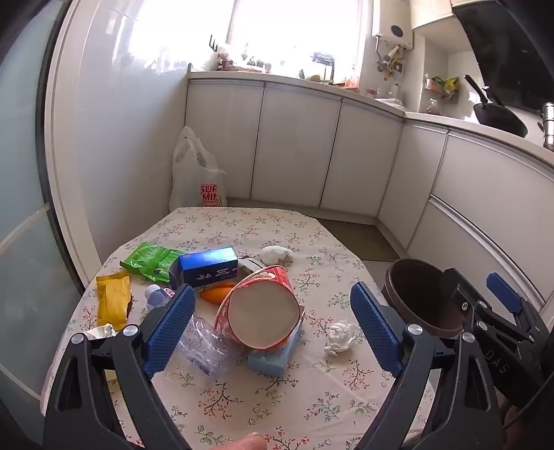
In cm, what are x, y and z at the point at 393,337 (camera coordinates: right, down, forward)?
(4.9, 4.4, 6.8)

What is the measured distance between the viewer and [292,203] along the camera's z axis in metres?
1.216

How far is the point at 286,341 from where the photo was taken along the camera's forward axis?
0.860 feet

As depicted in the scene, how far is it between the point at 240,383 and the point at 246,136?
3.417ft

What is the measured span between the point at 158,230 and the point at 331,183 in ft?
3.092

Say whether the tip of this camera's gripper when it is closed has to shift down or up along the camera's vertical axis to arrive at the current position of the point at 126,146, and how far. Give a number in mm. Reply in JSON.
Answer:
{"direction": "up", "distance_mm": 301}

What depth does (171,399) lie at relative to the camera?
0.600 ft

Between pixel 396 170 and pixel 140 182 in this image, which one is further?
pixel 396 170

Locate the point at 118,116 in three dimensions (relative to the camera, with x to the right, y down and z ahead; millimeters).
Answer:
(-460, -335, 442)

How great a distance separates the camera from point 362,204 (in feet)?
4.004

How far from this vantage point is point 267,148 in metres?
1.050

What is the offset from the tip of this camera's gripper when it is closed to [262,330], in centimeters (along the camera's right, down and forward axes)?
(-1.2, 9.0, 11.2)

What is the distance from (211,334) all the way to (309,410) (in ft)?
0.551

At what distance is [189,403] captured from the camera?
185 mm

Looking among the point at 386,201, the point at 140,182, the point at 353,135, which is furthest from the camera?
the point at 386,201

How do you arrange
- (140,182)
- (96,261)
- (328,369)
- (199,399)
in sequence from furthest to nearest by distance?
(140,182) → (96,261) → (328,369) → (199,399)

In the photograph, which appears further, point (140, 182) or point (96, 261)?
point (140, 182)

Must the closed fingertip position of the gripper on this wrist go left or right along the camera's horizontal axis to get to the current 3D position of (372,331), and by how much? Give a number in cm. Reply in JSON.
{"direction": "right", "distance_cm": 4.7}

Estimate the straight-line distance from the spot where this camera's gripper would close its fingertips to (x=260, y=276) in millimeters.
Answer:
142

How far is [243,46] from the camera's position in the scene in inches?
46.58

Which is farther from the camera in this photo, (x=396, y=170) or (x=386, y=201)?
(x=386, y=201)

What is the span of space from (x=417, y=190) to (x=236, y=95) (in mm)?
1014

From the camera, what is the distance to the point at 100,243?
18.52 inches

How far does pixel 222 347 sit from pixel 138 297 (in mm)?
197

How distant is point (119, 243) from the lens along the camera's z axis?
1.904ft

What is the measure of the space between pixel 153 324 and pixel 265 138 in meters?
1.075

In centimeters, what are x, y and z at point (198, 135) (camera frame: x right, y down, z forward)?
(-38.9, -49.2, 99.2)
